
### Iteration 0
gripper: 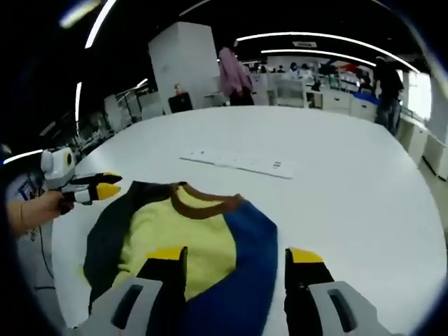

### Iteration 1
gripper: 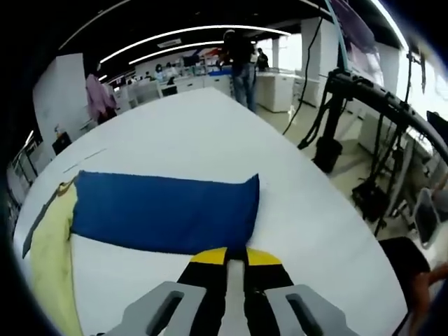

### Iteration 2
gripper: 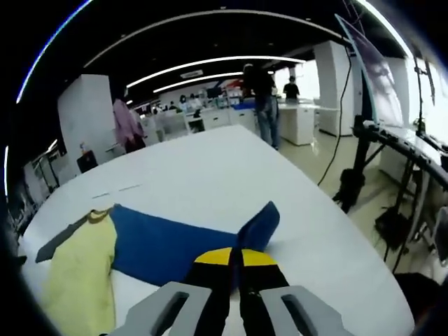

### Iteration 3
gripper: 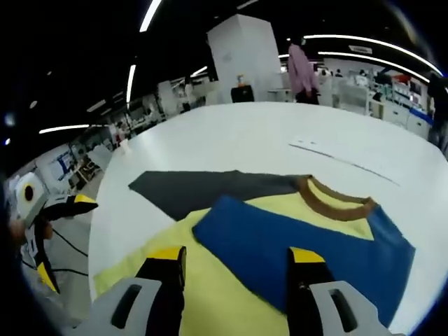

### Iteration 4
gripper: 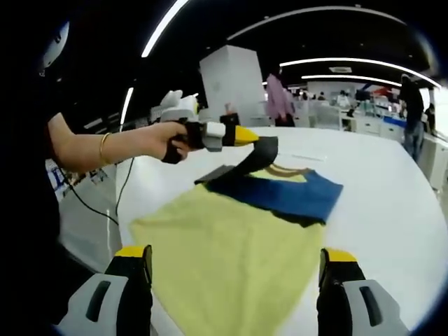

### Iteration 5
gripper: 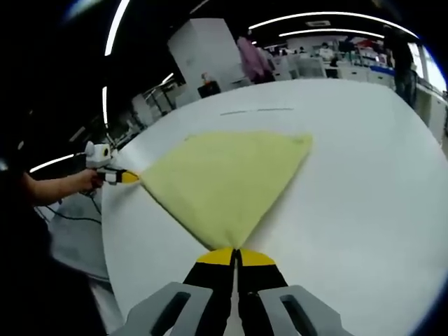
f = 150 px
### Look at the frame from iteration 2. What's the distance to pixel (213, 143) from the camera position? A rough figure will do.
I'd say 0.66 meters.

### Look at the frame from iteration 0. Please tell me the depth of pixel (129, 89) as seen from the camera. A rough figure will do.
Somewhere near 3.24 meters.

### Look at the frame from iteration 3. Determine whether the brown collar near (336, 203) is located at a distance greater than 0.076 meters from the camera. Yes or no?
yes

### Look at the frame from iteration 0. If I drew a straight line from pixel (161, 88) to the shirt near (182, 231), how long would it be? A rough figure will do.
roughly 3.33 meters

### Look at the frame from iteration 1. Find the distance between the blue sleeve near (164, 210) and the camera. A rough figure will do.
Close to 0.16 meters.

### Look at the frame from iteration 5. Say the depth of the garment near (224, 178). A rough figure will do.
The garment near (224, 178) sits about 0.20 meters away.

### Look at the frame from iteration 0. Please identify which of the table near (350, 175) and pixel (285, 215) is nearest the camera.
Going with pixel (285, 215).

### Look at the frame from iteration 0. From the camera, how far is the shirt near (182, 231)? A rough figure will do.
It's 0.19 meters away.

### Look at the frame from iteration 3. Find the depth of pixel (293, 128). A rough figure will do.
Approximately 0.44 meters.

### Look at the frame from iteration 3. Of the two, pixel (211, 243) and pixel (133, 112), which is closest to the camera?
Pixel (211, 243) is in front.

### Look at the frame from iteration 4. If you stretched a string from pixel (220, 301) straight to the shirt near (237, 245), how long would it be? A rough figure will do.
My estimate is 0.09 meters.

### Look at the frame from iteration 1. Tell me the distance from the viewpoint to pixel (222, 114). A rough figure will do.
I'd say 0.39 meters.

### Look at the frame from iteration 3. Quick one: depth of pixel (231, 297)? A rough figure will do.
The camera is 0.12 meters from pixel (231, 297).

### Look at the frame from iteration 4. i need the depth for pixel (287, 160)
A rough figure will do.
Around 0.47 meters.

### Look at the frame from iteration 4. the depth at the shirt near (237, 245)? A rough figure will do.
I'd say 0.21 meters.

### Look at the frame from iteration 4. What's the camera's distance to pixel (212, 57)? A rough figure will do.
2.52 meters or so.

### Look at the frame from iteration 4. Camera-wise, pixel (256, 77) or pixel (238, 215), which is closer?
Looks like pixel (238, 215).

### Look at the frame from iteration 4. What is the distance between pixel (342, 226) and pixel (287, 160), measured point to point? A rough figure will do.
Best guess: 0.32 meters.

